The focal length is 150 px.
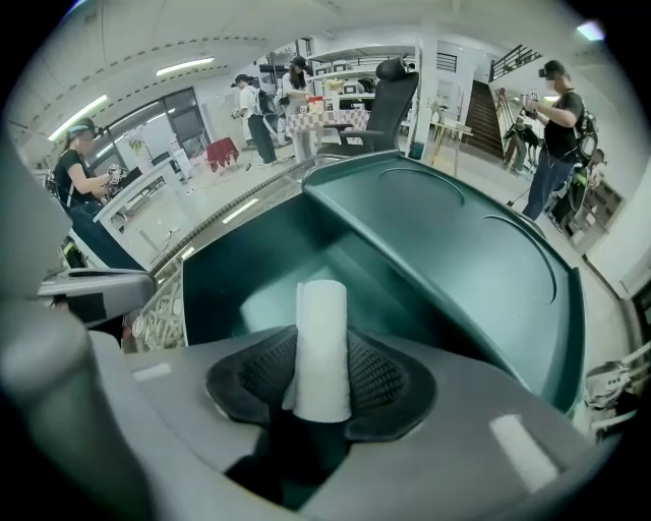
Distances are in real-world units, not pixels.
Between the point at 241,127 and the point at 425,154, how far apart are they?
15.909 feet

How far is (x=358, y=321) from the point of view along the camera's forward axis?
12.2 cm

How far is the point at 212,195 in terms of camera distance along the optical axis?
2.008 m

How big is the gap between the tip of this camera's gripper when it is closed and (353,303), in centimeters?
4.1

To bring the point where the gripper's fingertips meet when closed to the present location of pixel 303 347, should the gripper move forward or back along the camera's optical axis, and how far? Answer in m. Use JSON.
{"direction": "back", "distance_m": 0.019}

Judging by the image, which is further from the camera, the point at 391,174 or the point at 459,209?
the point at 391,174

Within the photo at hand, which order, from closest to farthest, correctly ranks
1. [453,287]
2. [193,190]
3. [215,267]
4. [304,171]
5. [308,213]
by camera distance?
[453,287]
[215,267]
[308,213]
[304,171]
[193,190]

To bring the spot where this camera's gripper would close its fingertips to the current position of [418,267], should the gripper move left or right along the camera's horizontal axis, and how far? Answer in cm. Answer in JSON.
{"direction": "right", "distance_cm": 5.6}

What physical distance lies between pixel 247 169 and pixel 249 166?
0.178 m

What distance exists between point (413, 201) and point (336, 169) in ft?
0.260

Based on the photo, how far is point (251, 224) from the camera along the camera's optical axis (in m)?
0.129

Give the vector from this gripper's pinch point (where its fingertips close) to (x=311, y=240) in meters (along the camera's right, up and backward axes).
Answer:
(-0.008, 0.070, -0.066)

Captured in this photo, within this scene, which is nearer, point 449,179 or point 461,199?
point 461,199

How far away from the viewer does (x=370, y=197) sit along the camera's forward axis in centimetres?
11.5

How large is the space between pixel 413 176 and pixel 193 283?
0.235 metres

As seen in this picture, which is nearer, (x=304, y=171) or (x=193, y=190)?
(x=304, y=171)

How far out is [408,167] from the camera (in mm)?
149

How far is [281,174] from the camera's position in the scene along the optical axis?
337 millimetres

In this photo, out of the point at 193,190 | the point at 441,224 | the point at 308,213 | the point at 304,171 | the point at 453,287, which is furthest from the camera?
the point at 193,190

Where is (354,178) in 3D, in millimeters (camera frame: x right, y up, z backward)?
(28, 73, -136)

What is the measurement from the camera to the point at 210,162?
2.356 metres

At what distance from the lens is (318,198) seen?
12.4 cm

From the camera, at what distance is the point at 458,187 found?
11.9 centimetres

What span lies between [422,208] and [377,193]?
0.037 meters

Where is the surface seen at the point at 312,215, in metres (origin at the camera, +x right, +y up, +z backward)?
(-0.013, 0.042, -0.158)

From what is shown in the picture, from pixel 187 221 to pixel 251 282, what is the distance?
2246 millimetres

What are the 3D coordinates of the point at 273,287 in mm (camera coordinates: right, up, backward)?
(-53, -33, -153)
